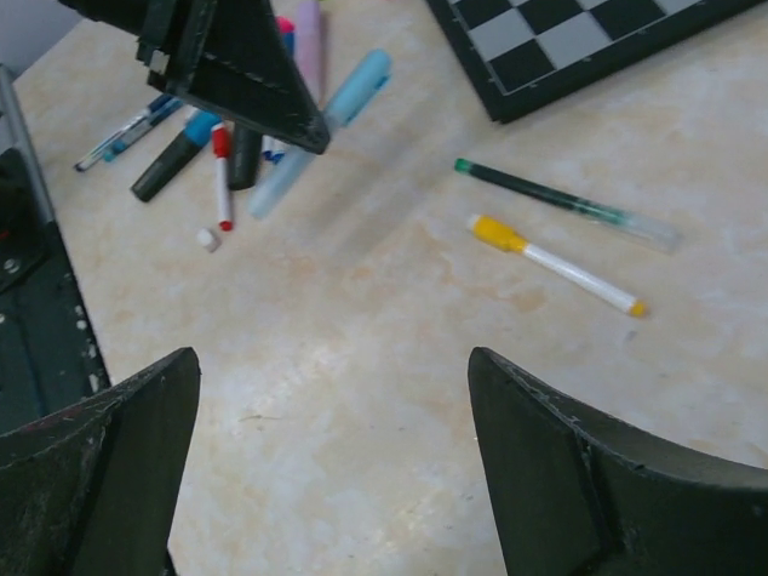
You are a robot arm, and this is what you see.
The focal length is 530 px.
I need to line up with the small white cap at pixel (206, 239). How far sideways? Spell it out.
Left: eleven centimetres
How far is the light-blue pen at pixel (367, 79) from the end effector fingertips? Spell it out.
Nineteen centimetres
From this vantage point, how far off is the small white cap at pixel (206, 239)? Spell it out.
Forty-two centimetres
